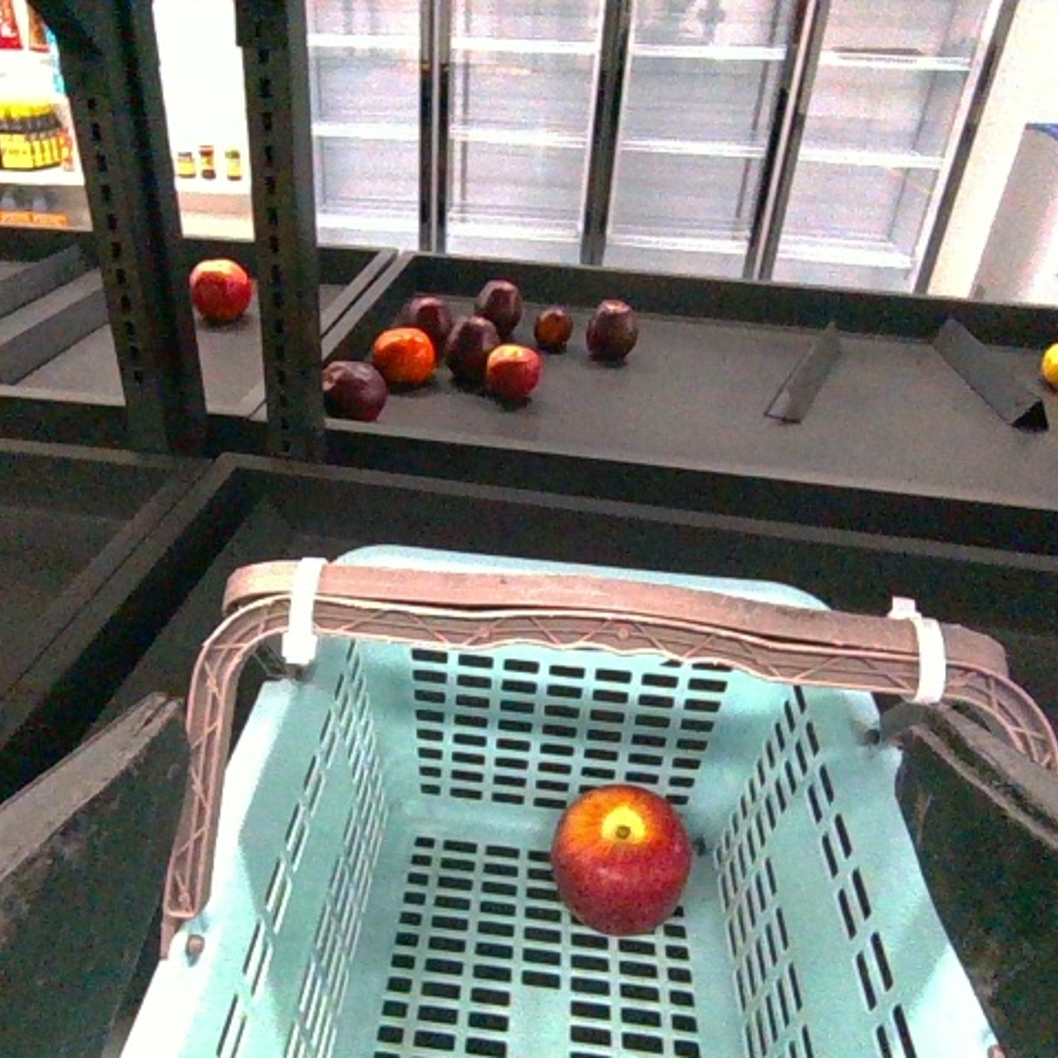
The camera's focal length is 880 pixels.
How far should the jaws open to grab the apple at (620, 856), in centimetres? ~7.9 centimetres.
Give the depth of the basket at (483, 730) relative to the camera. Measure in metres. ~0.561 metres.
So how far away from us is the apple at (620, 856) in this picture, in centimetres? ~50.3 centimetres.
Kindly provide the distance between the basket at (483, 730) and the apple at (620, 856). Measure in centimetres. ~11.3 centimetres.
